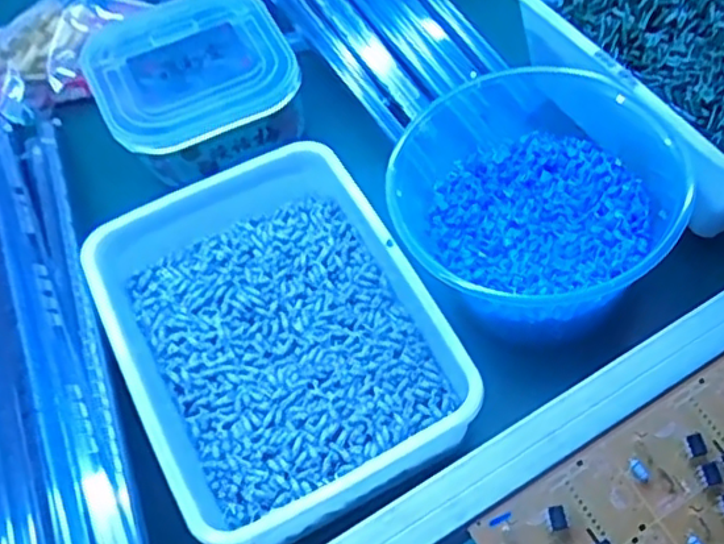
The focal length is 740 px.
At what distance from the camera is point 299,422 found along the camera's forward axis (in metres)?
0.372

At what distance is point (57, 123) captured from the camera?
0.543m

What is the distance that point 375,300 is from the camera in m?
0.406

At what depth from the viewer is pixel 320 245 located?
42.8 cm

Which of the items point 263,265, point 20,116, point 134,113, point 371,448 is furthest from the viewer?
point 20,116

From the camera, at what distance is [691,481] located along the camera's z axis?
10.46 inches

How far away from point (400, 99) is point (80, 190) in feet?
0.675

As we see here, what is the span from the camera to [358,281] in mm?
415

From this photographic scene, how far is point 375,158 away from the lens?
47.8cm

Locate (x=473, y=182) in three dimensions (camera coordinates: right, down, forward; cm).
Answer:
(6.2, -4.6, 40.6)

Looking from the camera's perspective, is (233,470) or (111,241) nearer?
(233,470)

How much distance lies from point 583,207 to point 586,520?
18.0 cm

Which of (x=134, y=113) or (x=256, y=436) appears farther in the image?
(x=134, y=113)

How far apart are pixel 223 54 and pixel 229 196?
0.309 feet

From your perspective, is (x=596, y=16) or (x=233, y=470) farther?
(x=596, y=16)

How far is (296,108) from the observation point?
20.02 inches

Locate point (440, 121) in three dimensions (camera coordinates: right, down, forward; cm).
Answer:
(5.2, -9.1, 47.9)

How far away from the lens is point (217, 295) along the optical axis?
0.425 metres

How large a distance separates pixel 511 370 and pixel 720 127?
0.568 feet

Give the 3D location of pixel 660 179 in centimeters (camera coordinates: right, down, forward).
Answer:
(16.3, -5.0, 39.1)

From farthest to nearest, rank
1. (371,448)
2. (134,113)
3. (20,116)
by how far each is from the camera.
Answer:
(20,116) → (134,113) → (371,448)

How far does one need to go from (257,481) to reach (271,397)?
0.150ft

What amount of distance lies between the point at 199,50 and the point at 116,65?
49 millimetres
